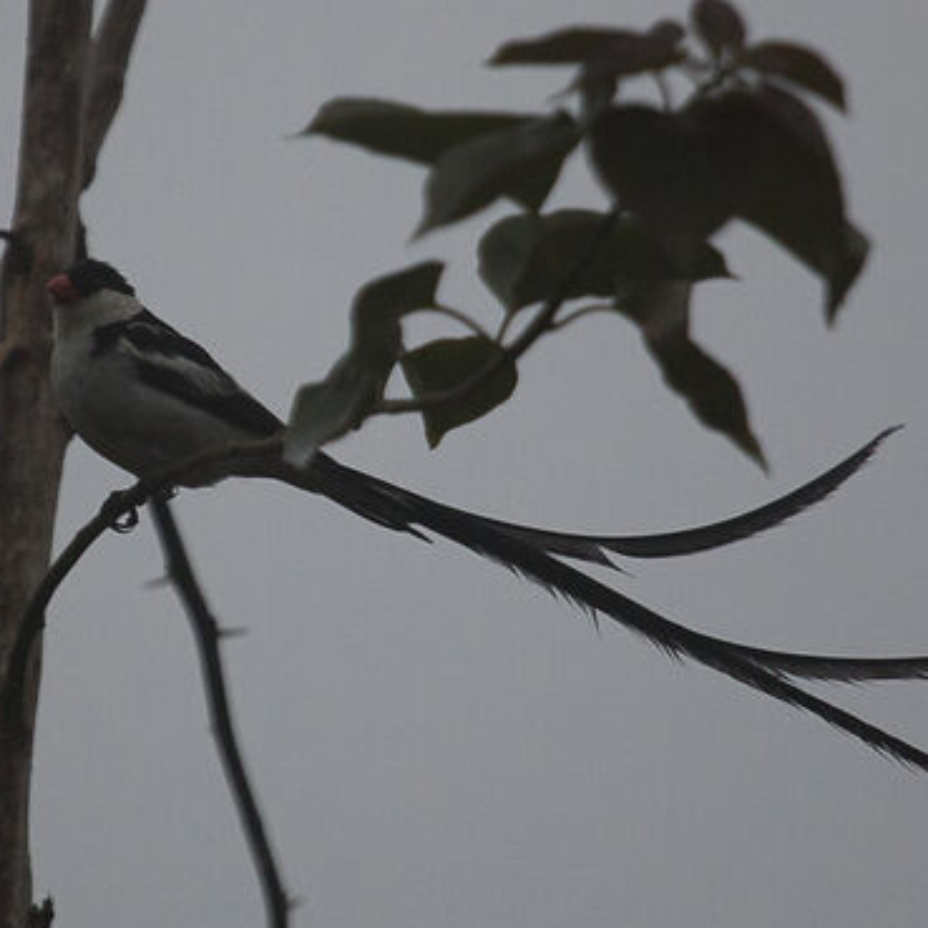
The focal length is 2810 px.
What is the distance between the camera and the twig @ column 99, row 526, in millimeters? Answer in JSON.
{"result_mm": 721}
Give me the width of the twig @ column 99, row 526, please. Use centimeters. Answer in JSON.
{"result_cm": 0.5}
